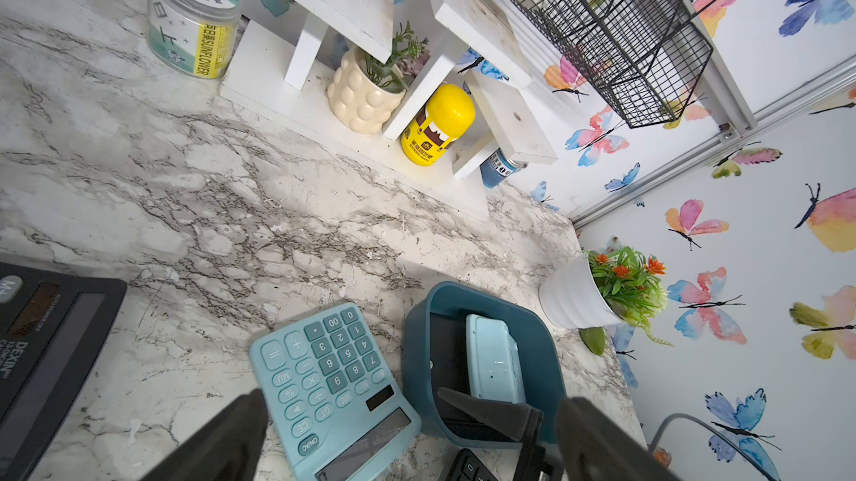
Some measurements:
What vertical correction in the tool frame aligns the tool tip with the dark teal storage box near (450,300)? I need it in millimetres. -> You'd move 174 millimeters down.
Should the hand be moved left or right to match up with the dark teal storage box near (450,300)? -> Pretty sure it's right.
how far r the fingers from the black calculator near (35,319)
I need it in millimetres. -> Close to 264 millimeters.
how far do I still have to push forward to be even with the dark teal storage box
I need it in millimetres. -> The dark teal storage box: 270 millimeters.
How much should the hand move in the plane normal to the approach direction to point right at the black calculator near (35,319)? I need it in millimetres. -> Move 241 millimeters left and 50 millimeters down.
